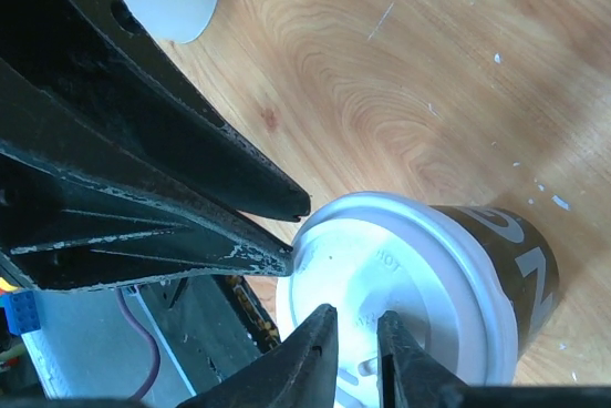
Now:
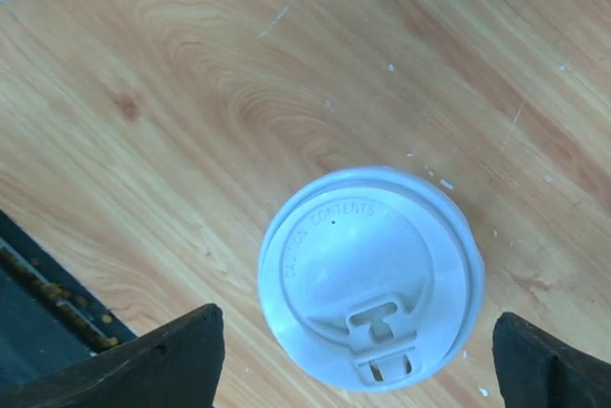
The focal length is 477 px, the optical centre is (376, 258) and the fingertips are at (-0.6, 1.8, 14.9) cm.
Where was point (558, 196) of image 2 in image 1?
out of view
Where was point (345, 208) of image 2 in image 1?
[342, 243]
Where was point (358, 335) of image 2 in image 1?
[366, 386]
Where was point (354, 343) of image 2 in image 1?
[362, 394]
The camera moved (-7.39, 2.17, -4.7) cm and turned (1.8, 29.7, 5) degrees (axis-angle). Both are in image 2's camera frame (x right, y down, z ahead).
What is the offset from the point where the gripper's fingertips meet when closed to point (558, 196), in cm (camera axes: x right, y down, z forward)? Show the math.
Match in image 1: out of view, so can't triangulate
Depth by eye ≈ 25.7 cm
Right of the camera = (x - centre x) * depth / focal length = (558 - 376) * 25.7 / 477 = 9.8 cm
Down from the camera = (y - centre y) * depth / focal length = (196 - 258) * 25.7 / 477 = -3.3 cm
Offset = (right, down, depth) - fingertips = (9.8, -3.3, 25.7) - (-0.6, 1.8, 14.9) = (10.4, -5.1, 10.8) cm
Between the fingers? no
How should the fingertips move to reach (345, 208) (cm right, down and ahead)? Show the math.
Match in image 1: (342, 243)
Lens distortion: small
Without the rotation = (342, 243) rotated by (-1.8, -29.7, -5) degrees = (57, 273)
Parallax in x = 57 - 345 = -288 px
Pixels from centre = 57 - 376 = -319 px
Depth = (focal length * move right - pixels from centre * move ahead) / parallax = (477 * (-7.39) - (-319) * (-4.7)) / (-288) = (-3525.03 - 1499.3) / (-288) = -5024.33 / (-288) = 17.4 cm
Right of the camera = (x - centre x) * depth / focal length = (345 - 376) * 17.4 / 477 = -1.1 cm
Down from the camera = (y - centre y) * depth / focal length = (208 - 258) * 17.4 / 477 = -1.8 cm
Offset = (right, down, depth) - fingertips = (-1.1, -1.8, 17.4) - (-0.6, 1.8, 14.9) = (-0.5, -3.6, 2.5) cm
Between the fingers? no
